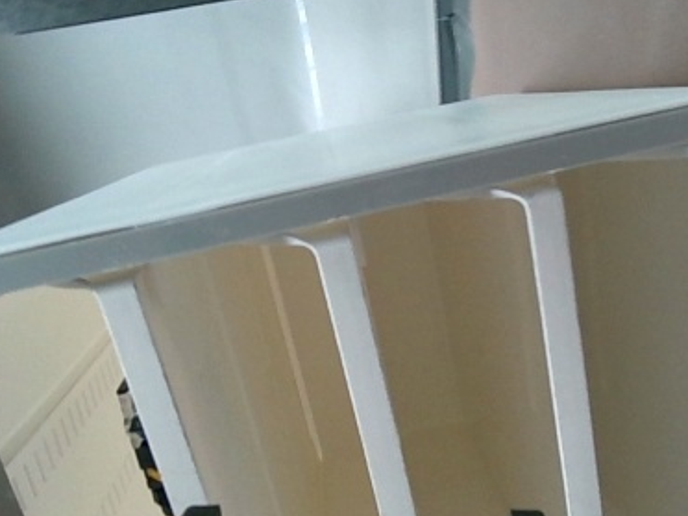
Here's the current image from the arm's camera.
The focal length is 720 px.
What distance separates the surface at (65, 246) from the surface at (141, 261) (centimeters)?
2 cm
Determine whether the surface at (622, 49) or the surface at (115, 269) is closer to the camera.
the surface at (115, 269)
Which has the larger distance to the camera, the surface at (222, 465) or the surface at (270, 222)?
the surface at (222, 465)
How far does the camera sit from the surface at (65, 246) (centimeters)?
21 cm
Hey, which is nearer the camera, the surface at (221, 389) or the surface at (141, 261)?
the surface at (141, 261)
